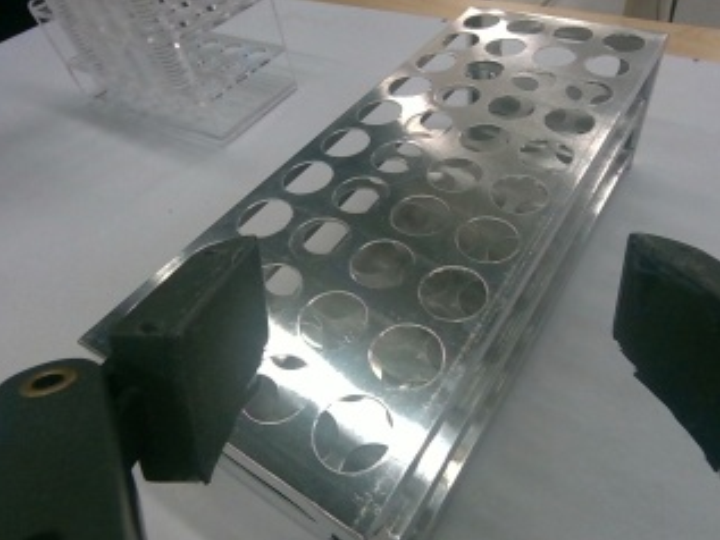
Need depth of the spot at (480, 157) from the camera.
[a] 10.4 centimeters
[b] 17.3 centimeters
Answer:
b
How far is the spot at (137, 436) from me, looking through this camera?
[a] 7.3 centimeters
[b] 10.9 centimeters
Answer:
a
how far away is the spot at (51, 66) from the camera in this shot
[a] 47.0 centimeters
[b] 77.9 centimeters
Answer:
a
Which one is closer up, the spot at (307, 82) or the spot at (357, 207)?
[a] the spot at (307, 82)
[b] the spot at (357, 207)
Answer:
b
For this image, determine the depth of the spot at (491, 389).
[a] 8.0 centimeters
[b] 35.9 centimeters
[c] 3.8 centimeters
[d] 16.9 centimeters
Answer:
d
